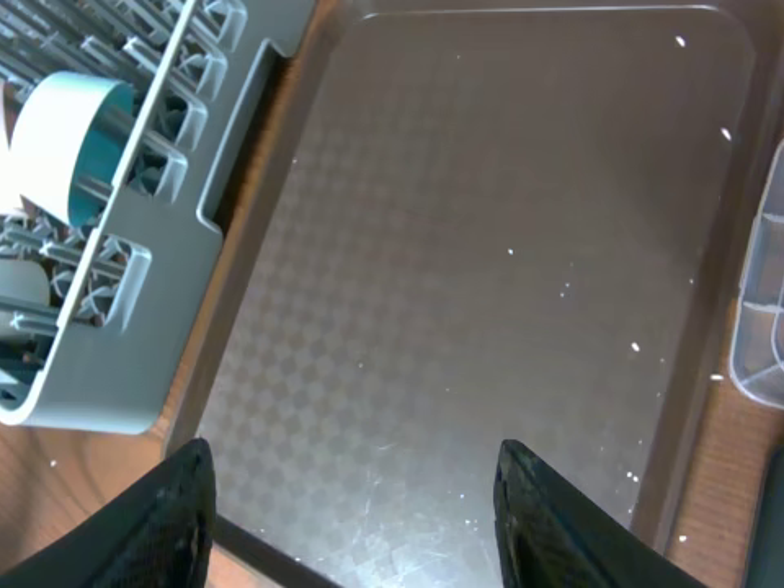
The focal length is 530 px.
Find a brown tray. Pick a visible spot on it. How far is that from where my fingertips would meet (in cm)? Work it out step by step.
Where the fingertips would meet: at (346, 486), depth ≈ 9.5 cm
Brown tray: at (489, 242), depth ≈ 31.6 cm
Ahead = object depth - fingertip depth = 31.6 - 9.5 = 22.1 cm
Right of the fingertips ≈ 8.4 cm
Down from the fingertips ≈ -6.4 cm
Straight-line distance = √(ahead² + right² + down²) = √(22.1² + 8.4² + (-6.4)²) = 24.5 cm
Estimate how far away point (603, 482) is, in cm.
26.2
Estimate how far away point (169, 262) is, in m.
0.378
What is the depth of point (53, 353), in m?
0.324
